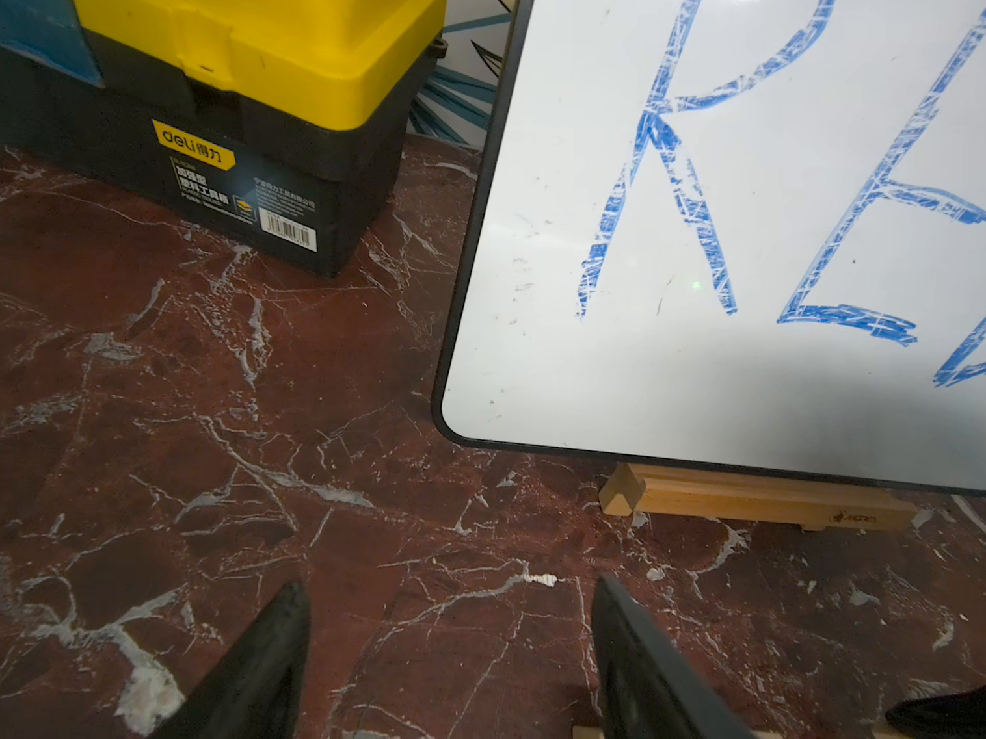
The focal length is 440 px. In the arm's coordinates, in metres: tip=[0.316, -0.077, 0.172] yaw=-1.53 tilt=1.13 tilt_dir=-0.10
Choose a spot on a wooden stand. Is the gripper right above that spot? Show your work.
Wooden stand: pixel (642, 488)
Where the gripper would land: (363, 651)
Error right in the image: about 0.137 m
Error up in the image: about 0.067 m
Image right, in the arm's axes = (cos(yaw), sin(yaw)) = (cos(-1.53), sin(-1.53)) = (0.041, -0.999)
Image up, in the arm's axes = (-sin(yaw), cos(yaw)) = (0.999, 0.041)
Move = error right * image right + error up * image up = 0.137 * (0.041, -0.999) + 0.067 * (0.999, 0.041) = (0.073, -0.134) m
New position = tip + move = (0.316, -0.077) + (0.073, -0.134) = (0.389, -0.211) m
Length of the move = sqrt(0.073^2 + (-0.134)^2) = 0.153 m
Lined up (within 0.02 m)? 0.153 >= 0.02, so no
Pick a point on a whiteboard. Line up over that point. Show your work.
Whiteboard: pixel (768, 277)
Where the gripper would land: (363, 651)
Error right in the image: about 0.157 m
Error up in the image: about 0.131 m
Image right, in the arm's axes = (cos(yaw), sin(yaw)) = (cos(-1.53), sin(-1.53)) = (0.041, -0.999)
Image up, in the arm's axes = (-sin(yaw), cos(yaw)) = (0.999, 0.041)
Move = error right * image right + error up * image up = 0.157 * (0.041, -0.999) + 0.131 * (0.999, 0.041) = (0.137, -0.151) m
New position = tip + move = (0.316, -0.077) + (0.137, -0.151) = (0.453, -0.228) m
Length of the move = sqrt(0.137^2 + (-0.151)^2) = 0.204 m
Lined up already (within 0.02 m)? 0.204 >= 0.02, so no
